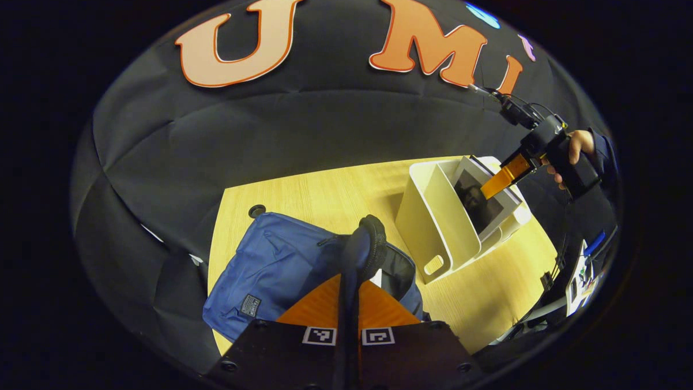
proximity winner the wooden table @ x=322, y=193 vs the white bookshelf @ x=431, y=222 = The white bookshelf.
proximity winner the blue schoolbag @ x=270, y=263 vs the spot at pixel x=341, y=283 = The spot at pixel x=341, y=283.
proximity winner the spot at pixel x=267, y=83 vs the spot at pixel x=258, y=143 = The spot at pixel x=267, y=83.
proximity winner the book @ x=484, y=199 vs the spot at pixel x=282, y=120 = The book @ x=484, y=199.
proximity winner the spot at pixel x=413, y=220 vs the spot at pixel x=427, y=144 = The spot at pixel x=413, y=220.
